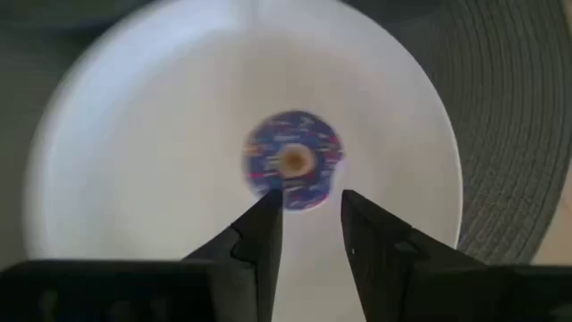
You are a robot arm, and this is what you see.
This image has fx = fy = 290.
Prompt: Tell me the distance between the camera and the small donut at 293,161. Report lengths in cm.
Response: 15 centimeters

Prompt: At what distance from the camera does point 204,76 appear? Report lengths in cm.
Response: 16 centimeters

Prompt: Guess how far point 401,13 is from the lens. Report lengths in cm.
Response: 17 centimeters

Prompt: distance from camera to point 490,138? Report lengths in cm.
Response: 16 centimeters

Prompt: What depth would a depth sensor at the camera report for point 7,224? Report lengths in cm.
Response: 16 centimeters

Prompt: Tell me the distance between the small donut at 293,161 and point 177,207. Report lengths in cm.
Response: 7 centimeters

